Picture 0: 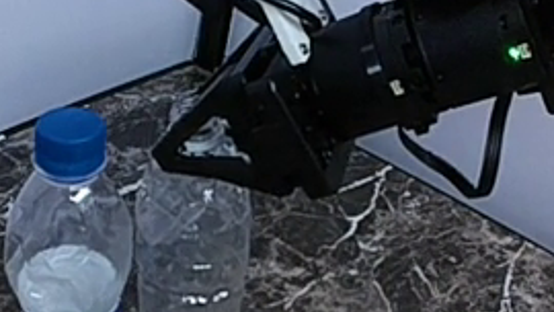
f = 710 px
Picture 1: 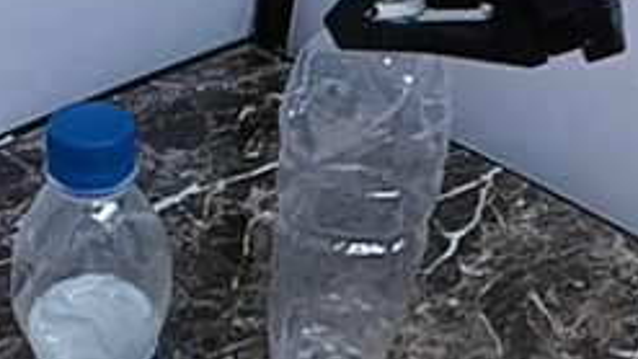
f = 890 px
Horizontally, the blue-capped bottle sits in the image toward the left.
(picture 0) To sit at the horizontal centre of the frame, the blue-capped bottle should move right.
